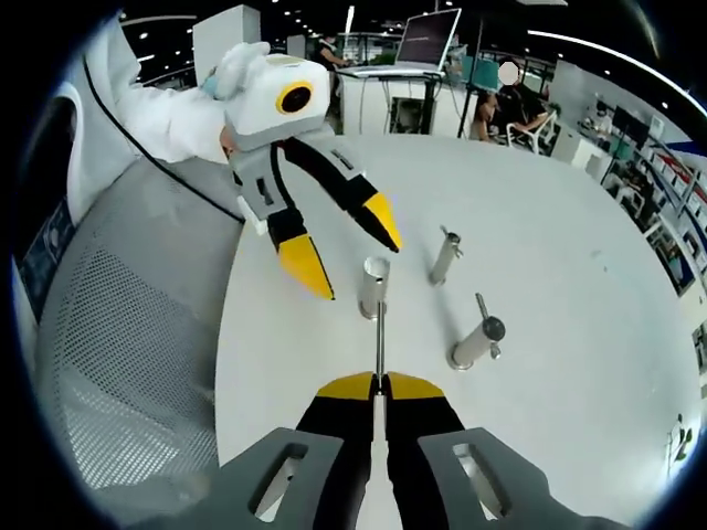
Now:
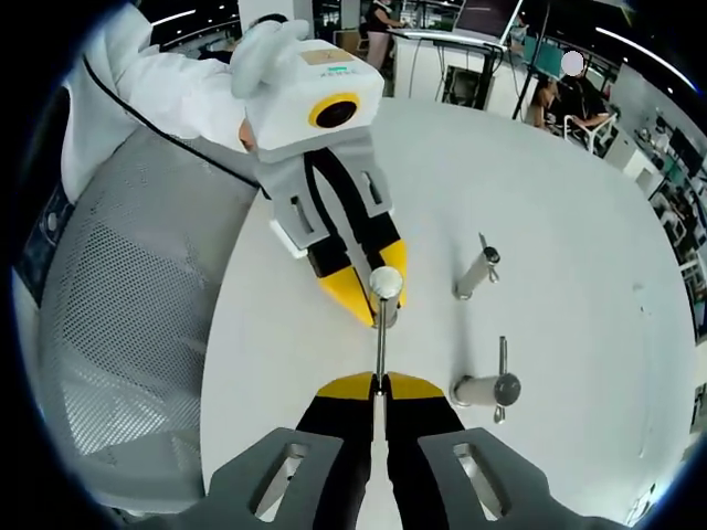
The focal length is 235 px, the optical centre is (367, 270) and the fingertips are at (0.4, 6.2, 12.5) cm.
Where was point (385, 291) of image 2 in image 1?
[379, 275]
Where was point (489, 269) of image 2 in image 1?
[454, 250]
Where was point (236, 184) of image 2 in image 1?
[226, 220]
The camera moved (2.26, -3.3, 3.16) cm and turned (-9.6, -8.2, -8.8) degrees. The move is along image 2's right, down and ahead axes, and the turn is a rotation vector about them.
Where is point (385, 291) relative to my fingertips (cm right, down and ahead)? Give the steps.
In image 1: (379, 275)
Lens distortion: small
Without the rotation = (379, 275) rotated by (9.6, 8.2, 8.8) degrees = (416, 240)
Parallax in y = 240 - 291 = -51 px
Pixels from centre = 240 - 270 = -30 px
Depth = (focal length * move down - pixels from centre * move ahead) / parallax = (235 * (-3.3) - (-30) * 3.16) / (-51) = (-775.5 - (-94.8)) / (-51) = -680.7 / (-51) = 13.3 cm
Right of the camera = (x - centre x) * depth / focal length = (385 - 367) * 13.3 / 235 = 1.0 cm
Down from the camera = (y - centre y) * depth / focal length = (291 - 270) * 13.3 / 235 = 1.2 cm
From the fingertips = (right, down, depth) - fingertips = (1.0, 1.2, 13.3) - (0.4, 6.2, 12.5) = (0.6, -5.0, 0.8) cm
Would closing now pinch that exact spot? no
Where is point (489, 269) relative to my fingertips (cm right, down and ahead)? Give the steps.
In image 1: (454, 250)
Lens distortion: small
Without the rotation = (454, 250) rotated by (9.6, 8.2, 8.8) degrees = (503, 224)
Parallax in y = 224 - 269 = -45 px
Pixels from centre = 224 - 270 = -46 px
Depth = (focal length * move down - pixels from centre * move ahead) / parallax = (235 * (-3.3) - (-46) * 3.16) / (-45) = (-775.5 - (-145.36)) / (-45) = -630.14 / (-45) = 14.0 cm
Right of the camera ~ 8.1 cm
Down from the camera ~ 0.0 cm
From the fingertips = (right, down, depth) - fingertips = (8.1, 0.0, 14.0) - (0.4, 6.2, 12.5) = (7.7, -6.2, 1.5) cm
Would closing now pinch that exact spot? no
